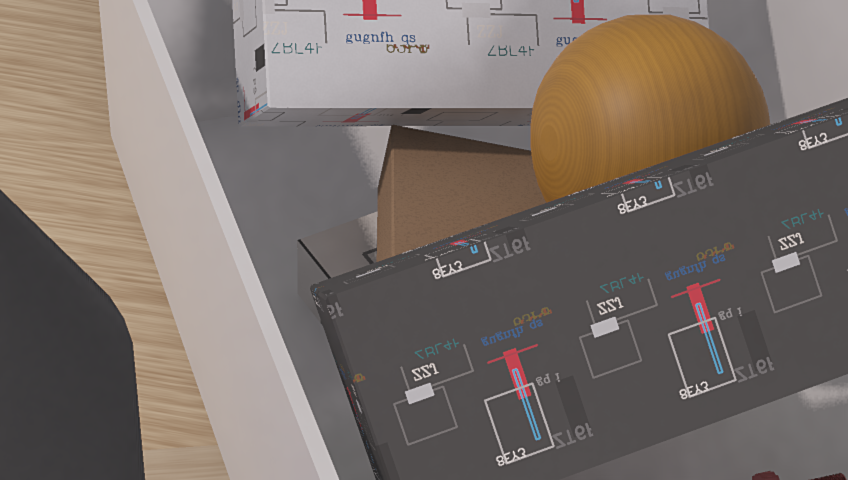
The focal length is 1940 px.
**Question:** How far from the camera would you say pixel column 261, row 25 is? I need it in cm.
**Answer:** Its depth is about 68.0 centimeters.

**Question:** Need depth of pixel column 233, row 313 from the camera. I need it in cm.
**Answer:** That's 59.8 centimeters.

**Question:** Tell me the distance from the viewpoint to pixel column 509, row 263. I need it in cm.
**Answer:** Looks like 53.0 centimeters.

**Question:** the depth at pixel column 607, row 348? I need it in cm.
**Answer:** About 53.5 centimeters.

**Question:** Can you tell how far pixel column 437, row 229 is from the camera? I need it in cm.
**Answer:** It's 65.0 centimeters away.

**Question:** Report the depth value at pixel column 477, row 42. I need it in cm.
**Answer:** That's 70.4 centimeters.

**Question:** If I'm looking through this camera, how far away is pixel column 451, row 20? I need it in cm.
**Answer:** Depth: 70.2 centimeters.

